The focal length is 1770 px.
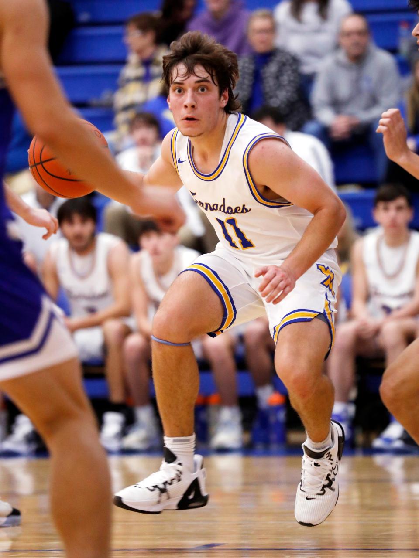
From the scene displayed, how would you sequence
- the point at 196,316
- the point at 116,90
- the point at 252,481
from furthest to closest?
the point at 116,90 > the point at 252,481 > the point at 196,316

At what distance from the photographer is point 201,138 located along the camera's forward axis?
716cm

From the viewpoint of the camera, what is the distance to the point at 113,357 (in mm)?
13633

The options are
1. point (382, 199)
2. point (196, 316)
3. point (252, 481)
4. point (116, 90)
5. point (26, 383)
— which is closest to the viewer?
point (26, 383)

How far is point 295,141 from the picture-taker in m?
14.4

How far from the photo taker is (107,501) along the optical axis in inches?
164

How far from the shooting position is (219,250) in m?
7.68

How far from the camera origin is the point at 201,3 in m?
21.3

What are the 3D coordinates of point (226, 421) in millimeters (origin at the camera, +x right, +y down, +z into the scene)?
(123, 1049, 13016)

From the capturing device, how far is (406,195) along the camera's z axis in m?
12.9

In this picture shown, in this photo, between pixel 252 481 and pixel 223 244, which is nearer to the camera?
pixel 223 244

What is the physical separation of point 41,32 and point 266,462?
7.76 meters

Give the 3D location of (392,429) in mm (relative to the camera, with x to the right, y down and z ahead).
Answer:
(1272, 1051, 12352)

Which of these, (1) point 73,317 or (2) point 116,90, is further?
(2) point 116,90

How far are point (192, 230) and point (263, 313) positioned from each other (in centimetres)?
726

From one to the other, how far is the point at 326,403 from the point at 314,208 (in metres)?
0.78

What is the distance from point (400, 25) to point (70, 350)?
48.0 feet

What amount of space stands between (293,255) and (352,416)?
7.08m

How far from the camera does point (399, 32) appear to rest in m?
19.0

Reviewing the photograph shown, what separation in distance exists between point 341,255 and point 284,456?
2.68m

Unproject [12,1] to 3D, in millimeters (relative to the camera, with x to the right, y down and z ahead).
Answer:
(-435, -612, 3906)

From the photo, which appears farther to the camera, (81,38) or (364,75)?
(81,38)

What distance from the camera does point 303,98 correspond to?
16.6m
